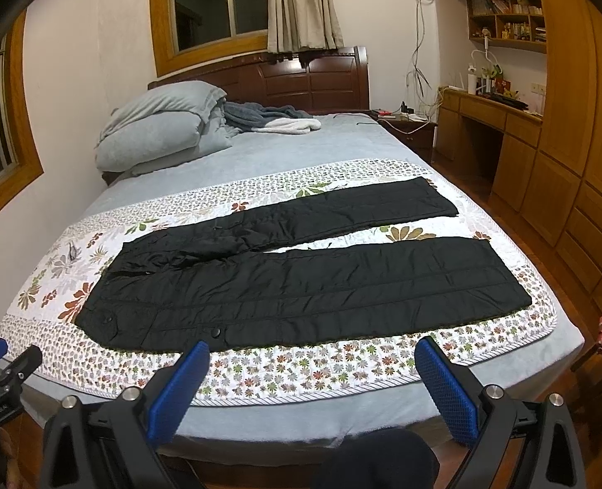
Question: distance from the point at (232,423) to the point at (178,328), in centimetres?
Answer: Looks like 19.7cm.

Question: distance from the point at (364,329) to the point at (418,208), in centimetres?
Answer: Looks like 38.7cm.

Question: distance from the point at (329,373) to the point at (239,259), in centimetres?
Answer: Looks like 30.8cm.

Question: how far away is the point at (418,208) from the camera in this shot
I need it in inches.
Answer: 23.7in from the camera.

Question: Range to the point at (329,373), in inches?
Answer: The camera is 12.7in from the point at (329,373).

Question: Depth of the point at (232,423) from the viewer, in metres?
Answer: The camera is 0.276m from the point at (232,423).

